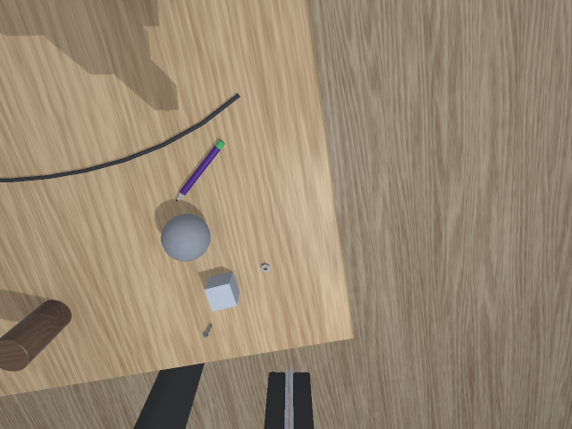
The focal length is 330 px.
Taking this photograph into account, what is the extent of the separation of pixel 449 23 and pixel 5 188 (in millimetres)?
1326

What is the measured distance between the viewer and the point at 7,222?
0.415m

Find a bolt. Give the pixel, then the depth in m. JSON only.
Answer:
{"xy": [207, 331], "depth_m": 0.463}

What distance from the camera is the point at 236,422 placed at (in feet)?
5.436

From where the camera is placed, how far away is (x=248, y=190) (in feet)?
1.345

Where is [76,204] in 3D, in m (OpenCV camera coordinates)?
(-0.259, -0.013, 0.410)

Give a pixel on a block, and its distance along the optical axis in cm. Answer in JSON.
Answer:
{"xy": [222, 291], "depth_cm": 41.4}

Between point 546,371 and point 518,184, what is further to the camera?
point 546,371

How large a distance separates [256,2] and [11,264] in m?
0.444

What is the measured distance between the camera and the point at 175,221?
0.377 meters

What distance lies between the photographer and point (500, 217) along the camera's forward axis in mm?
1362

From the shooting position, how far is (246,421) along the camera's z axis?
165.7 cm

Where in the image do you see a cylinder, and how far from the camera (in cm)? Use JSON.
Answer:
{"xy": [32, 334], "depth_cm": 39.0}

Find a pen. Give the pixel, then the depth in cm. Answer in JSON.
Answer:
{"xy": [200, 169], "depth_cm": 39.2}

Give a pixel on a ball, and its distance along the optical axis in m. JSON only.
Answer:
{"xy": [185, 238], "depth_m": 0.369}

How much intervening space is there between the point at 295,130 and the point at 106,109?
217 mm

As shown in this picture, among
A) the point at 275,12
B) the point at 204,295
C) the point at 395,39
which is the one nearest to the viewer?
the point at 275,12

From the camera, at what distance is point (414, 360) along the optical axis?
5.143 ft

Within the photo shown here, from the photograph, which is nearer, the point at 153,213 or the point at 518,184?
the point at 153,213

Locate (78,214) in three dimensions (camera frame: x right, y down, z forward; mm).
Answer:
(-260, 1, 414)

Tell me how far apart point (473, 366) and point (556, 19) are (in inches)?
57.98

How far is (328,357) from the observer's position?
1551 millimetres
